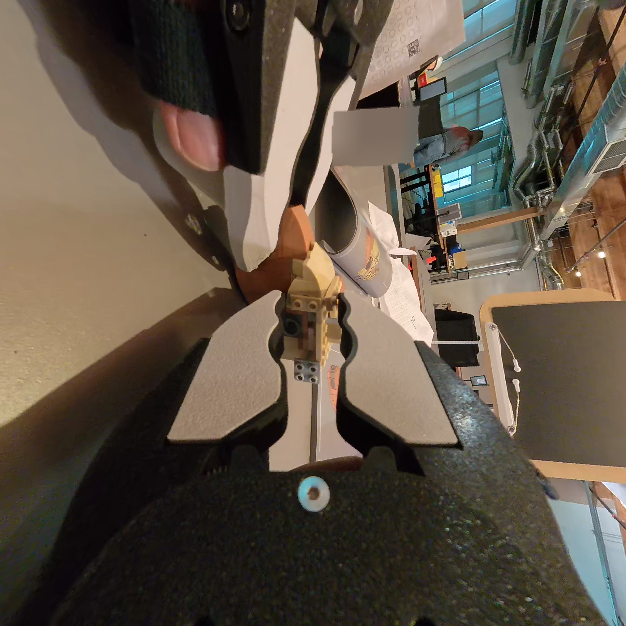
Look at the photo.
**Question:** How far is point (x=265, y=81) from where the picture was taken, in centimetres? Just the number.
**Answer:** 7.1

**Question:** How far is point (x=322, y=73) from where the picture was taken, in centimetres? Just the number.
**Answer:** 11.1

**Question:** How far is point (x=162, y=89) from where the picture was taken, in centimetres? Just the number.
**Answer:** 7.8

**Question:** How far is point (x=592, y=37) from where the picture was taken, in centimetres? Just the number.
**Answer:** 393.8

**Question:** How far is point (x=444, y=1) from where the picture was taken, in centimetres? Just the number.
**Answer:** 25.5

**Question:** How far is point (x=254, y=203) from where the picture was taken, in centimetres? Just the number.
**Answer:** 9.9

